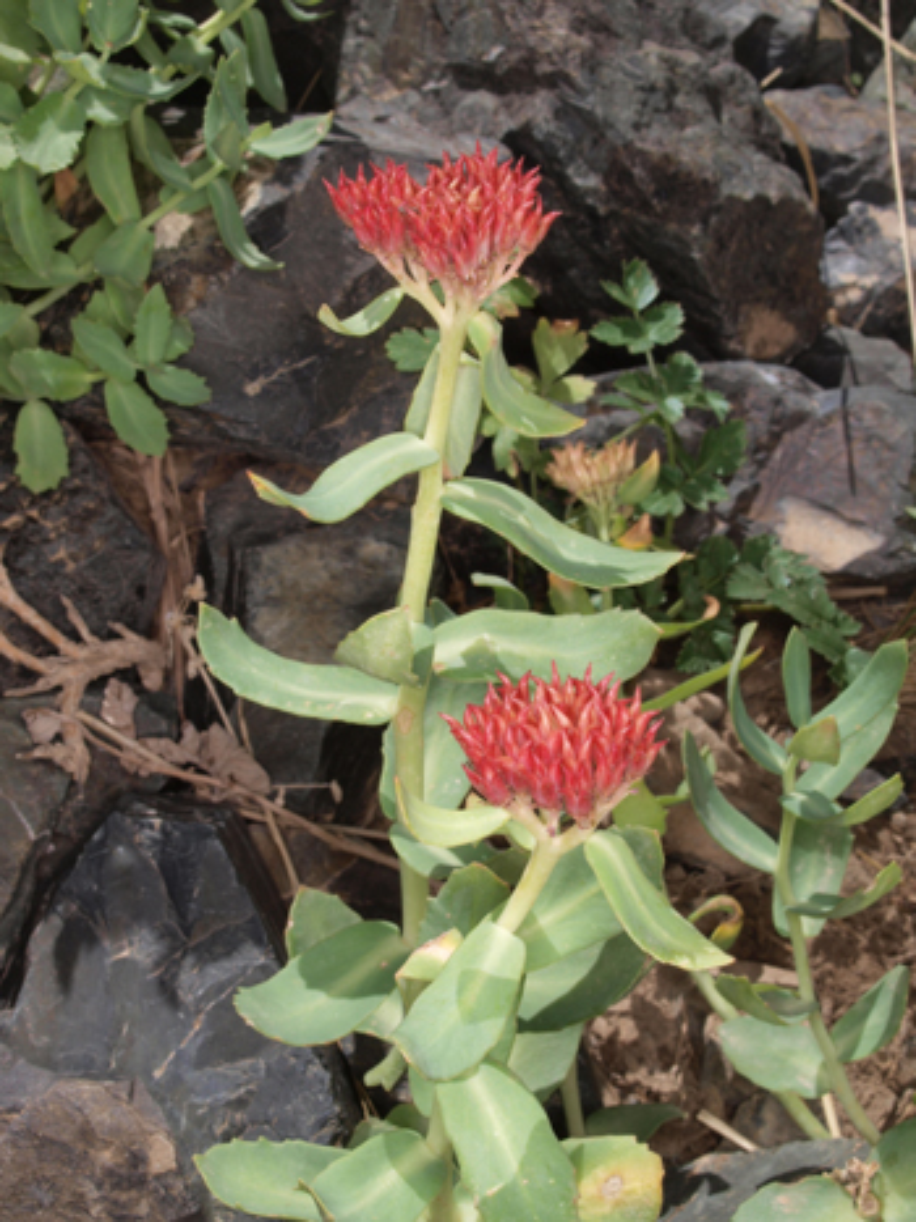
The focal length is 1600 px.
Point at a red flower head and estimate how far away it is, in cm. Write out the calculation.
Pixel: (448, 223)
Edges: (338, 213), (548, 228)
Span in pixels = sqrt((548 - 338)**2 + (228 - 213)**2) = 211 px
True span ~ 3.4 cm
Distance from the camera = focal length * true span / span in pixels = 1600 * 3.4 / 211 = 25.8 cm
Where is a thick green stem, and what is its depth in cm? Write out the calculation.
Pixel: (420, 597)
Edges: (404, 938), (446, 320)
Span in pixels = sqrt((446 - 404)**2 + (938 - 320)**2) = 619 px
True span ~ 10.6 cm
Distance from the camera = focal length * true span / span in pixels = 1600 * 10.6 / 619 = 27.4 cm
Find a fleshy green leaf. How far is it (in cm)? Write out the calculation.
Pixel: (553, 537)
Edges: (446, 490), (652, 579)
Span in pixels = sqrt((652 - 446)**2 + (579 - 490)**2) = 224 px
True span ~ 3.8 cm
Distance from the camera = focal length * true span / span in pixels = 1600 * 3.8 / 224 = 27.1 cm
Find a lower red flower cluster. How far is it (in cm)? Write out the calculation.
Pixel: (558, 747)
Edges: (459, 741), (660, 749)
Span in pixels = sqrt((660 - 459)**2 + (749 - 741)**2) = 201 px
True span ~ 3.0 cm
Distance from the camera = focal length * true span / span in pixels = 1600 * 3.0 / 201 = 23.9 cm
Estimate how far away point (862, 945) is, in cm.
38.0
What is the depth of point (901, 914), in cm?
38.3
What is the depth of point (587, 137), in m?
0.414
